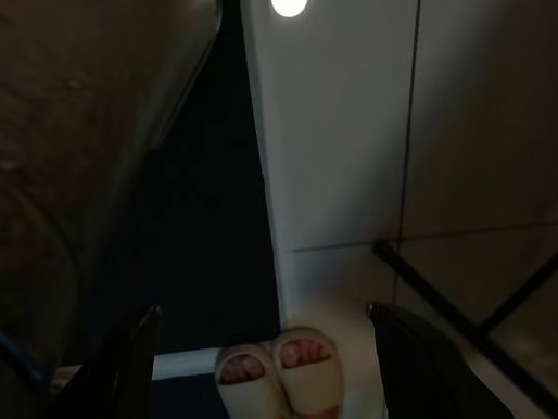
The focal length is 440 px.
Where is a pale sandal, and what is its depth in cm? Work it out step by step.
Location: (314, 385)
Edge pixels: (295, 329), (325, 409)
Size in the image = √((325 − 295)² + (409 − 329)²) = 85 px
Actual size ≈ 13.3 cm
Distance from the camera = focal length × actual size ÷ size in the image = 440 × 13.3 ÷ 85 = 68.8 cm
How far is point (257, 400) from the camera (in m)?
0.669
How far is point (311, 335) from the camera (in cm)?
66.7
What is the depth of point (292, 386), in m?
0.671
